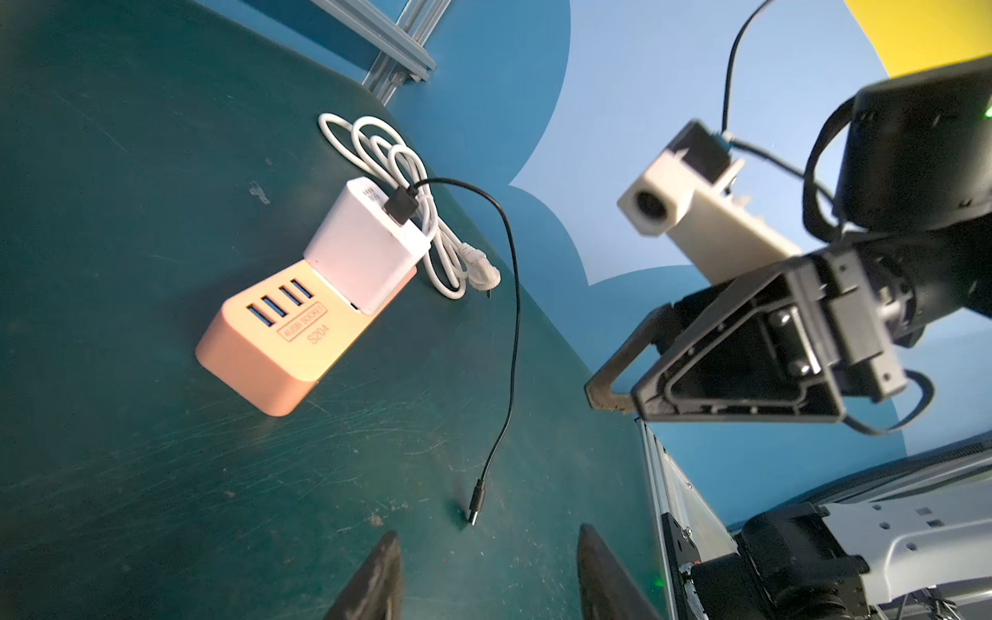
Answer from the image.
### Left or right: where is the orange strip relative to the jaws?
Left!

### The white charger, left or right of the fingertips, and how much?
Roughly 2.6in to the left.

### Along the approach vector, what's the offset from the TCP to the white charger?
Approx. 4.7in.

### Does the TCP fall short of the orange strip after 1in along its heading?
yep

